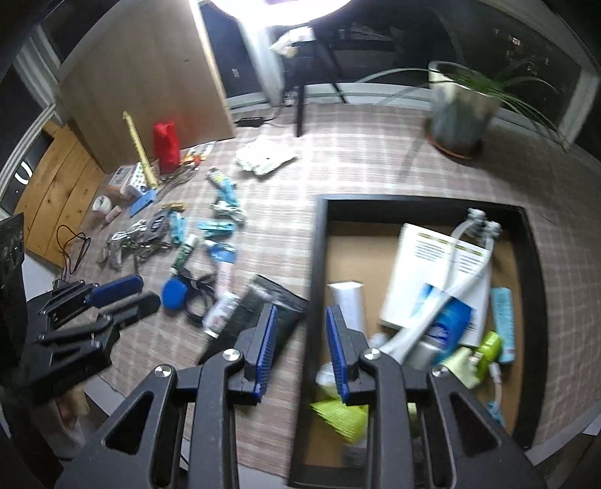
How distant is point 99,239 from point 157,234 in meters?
0.282

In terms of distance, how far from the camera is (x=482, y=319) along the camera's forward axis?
0.189 meters

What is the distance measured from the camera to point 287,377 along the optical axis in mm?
246

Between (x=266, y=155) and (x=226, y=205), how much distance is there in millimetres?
114

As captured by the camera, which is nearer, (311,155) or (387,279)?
(387,279)

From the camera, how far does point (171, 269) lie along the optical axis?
12.93 inches

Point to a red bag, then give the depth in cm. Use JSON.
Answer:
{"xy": [165, 143], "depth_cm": 41.0}

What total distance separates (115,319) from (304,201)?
11.40 inches

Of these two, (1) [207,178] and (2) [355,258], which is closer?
(2) [355,258]

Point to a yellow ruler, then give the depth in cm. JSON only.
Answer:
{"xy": [141, 151], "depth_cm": 42.6}

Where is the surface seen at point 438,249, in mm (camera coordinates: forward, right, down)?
(233, 160, -1)

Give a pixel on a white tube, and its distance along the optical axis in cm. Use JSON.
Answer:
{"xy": [222, 312], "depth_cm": 27.5}

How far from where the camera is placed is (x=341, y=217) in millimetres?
309

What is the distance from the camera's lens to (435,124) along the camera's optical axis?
1.056 feet

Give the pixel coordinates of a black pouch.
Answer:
[259, 303]

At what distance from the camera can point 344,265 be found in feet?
0.945

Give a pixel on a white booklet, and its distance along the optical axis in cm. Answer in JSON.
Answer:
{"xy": [432, 271], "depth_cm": 22.5}

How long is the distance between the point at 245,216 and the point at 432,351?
12.26 inches

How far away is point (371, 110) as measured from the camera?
1.362 feet

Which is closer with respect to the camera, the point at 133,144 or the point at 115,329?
the point at 115,329

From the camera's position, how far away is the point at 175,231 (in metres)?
0.362

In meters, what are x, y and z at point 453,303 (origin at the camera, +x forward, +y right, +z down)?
(0.199, 0.161, 0.056)

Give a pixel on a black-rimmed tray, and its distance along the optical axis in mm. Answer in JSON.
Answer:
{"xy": [319, 241], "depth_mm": 262}
